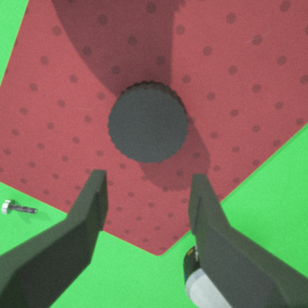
Of the two, the cap at (148, 122) and the bolt at (12, 206), the farther is the bolt.
Of the two, pixel (64, 51) and pixel (79, 167), the farther is pixel (79, 167).
Of the two, pixel (265, 1) and pixel (223, 135), the farther is pixel (223, 135).
Of the two, pixel (136, 25) and pixel (66, 89), the farther is pixel (66, 89).
Looking through the camera, pixel (118, 66) is about 15.0 centimeters away.
The cap at (148, 122) and the bolt at (12, 206) sit about 16.3 centimeters from each other.
